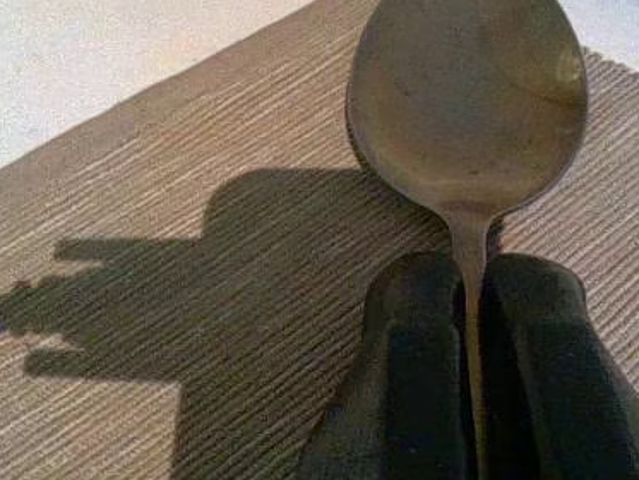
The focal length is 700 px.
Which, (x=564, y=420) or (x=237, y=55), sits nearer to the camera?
(x=564, y=420)

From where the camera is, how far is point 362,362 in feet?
0.283

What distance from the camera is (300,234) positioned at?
0.381 feet

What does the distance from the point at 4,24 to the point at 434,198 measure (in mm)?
111

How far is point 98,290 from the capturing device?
0.119 meters

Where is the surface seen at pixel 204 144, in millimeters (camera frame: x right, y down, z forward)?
(-21, -17, 131)

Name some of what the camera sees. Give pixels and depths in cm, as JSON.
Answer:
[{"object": "spoon", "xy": [468, 81], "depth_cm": 12.5}, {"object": "woven mat", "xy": [167, 300], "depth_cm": 11.5}]

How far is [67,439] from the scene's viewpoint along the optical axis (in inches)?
4.15

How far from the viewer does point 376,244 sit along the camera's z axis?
114mm

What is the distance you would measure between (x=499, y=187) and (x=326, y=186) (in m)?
0.030

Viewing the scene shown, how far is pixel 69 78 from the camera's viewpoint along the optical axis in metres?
0.151

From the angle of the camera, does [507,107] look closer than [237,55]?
Yes

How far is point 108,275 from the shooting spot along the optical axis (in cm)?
12.0

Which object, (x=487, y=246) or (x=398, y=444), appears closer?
(x=398, y=444)

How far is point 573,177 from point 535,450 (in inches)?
2.58

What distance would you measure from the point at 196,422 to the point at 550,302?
0.053 m

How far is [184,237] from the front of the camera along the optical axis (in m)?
0.121

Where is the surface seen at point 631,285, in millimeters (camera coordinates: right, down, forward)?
(47, 7, 100)
